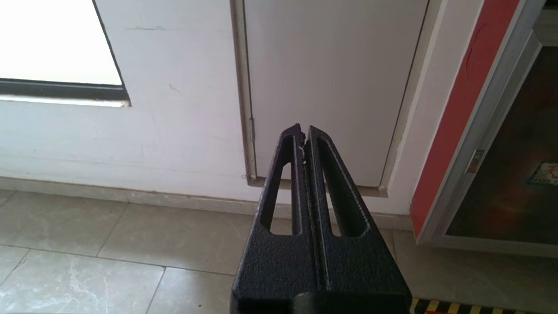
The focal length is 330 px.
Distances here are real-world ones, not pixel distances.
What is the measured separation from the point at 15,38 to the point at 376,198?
57.74 inches

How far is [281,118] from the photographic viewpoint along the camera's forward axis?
3.838 feet

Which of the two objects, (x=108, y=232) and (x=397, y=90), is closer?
(x=397, y=90)

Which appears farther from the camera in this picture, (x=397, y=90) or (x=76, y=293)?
(x=76, y=293)

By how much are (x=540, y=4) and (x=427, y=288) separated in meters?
0.980

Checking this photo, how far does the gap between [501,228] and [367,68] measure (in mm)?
691

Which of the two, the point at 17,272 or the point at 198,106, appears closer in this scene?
the point at 198,106

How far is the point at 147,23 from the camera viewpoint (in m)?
0.970

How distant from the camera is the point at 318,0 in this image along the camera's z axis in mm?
898

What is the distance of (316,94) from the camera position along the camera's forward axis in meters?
1.090

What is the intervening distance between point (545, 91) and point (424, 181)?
47.4cm

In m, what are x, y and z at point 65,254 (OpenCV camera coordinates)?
(-0.877, 0.402, 1.346)

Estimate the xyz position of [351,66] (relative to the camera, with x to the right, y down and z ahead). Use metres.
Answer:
(0.222, -0.280, 1.012)

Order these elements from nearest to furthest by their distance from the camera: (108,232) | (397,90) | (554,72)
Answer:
(554,72) → (397,90) → (108,232)

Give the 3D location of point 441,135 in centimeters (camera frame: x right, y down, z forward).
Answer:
(50.7, -6.7, 103.4)

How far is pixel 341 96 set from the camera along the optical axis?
1.085 metres

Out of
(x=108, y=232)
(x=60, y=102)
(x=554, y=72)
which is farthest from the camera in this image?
(x=108, y=232)

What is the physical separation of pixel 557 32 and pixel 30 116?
167.8cm

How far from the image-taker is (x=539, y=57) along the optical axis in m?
0.722

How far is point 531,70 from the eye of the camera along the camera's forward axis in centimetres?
74.1

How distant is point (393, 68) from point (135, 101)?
87.7 cm

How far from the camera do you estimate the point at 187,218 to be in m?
1.465

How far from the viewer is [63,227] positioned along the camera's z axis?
143.9 cm
